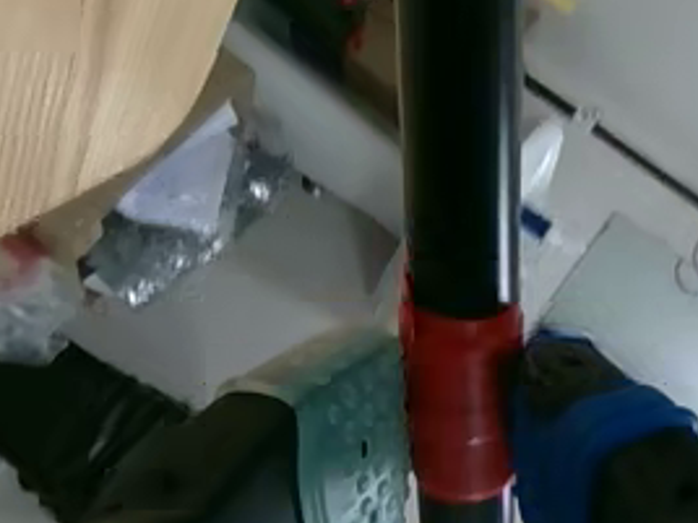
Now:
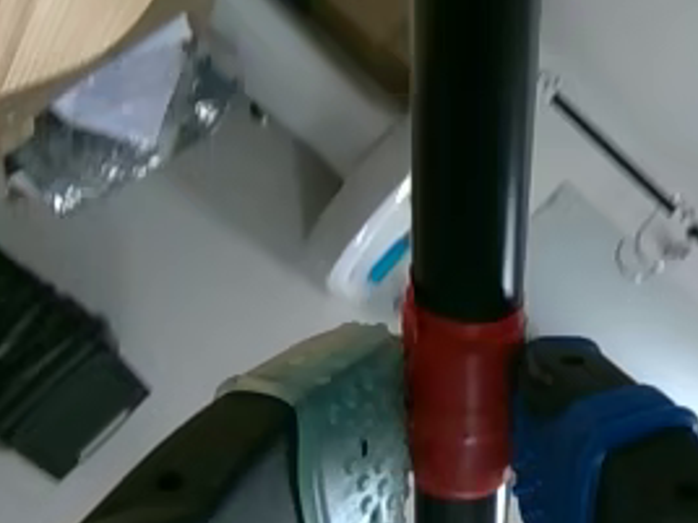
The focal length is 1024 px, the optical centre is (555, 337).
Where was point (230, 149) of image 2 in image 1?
[288, 225]
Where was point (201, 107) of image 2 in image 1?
[255, 187]
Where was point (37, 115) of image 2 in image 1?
[104, 218]
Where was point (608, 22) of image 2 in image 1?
[636, 47]
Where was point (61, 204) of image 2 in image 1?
[135, 298]
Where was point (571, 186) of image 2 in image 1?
[623, 213]
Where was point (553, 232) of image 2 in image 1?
[611, 261]
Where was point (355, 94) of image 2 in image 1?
[400, 154]
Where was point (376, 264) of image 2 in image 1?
hidden
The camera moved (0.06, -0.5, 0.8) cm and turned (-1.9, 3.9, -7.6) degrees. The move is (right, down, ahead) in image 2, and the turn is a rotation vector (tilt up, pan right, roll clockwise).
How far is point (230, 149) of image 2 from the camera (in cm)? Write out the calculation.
In image 1: (288, 225)
Lens distortion: small
Corrected for the turn = (288, 225) rotated by (1.9, -3.9, 7.6) degrees = (231, 148)
Parallax in x = 231 - 230 = 1 px, too small to triangulate
Depth by eye ≈ 238.5 cm
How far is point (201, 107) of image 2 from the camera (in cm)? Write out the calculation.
In image 1: (255, 187)
Lens distortion: small
Corrected for the turn = (255, 187) rotated by (1.9, -3.9, 7.6) degrees = (201, 104)
Parallax in y = 104 - 107 = -3 px, too small to triangulate
Depth by eye ≈ 205.2 cm
